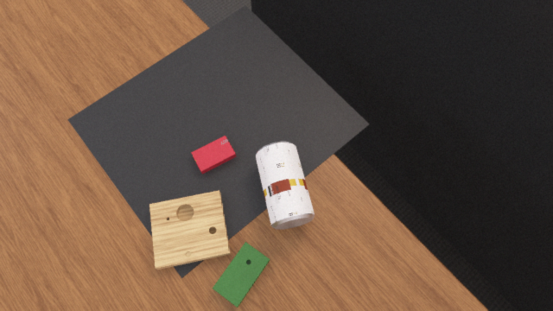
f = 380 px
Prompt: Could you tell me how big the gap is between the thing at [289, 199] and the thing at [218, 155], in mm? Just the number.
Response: 39

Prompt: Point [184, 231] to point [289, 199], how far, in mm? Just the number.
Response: 170

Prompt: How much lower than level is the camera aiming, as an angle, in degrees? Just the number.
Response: 68

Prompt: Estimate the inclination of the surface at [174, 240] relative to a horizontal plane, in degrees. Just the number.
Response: 0

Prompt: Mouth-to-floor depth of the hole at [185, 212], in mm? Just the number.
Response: 13

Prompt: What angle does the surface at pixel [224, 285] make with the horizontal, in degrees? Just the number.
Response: 0

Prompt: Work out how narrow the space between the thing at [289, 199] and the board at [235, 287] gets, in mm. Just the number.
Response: 41

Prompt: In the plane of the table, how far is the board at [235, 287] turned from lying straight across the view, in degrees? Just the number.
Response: 55

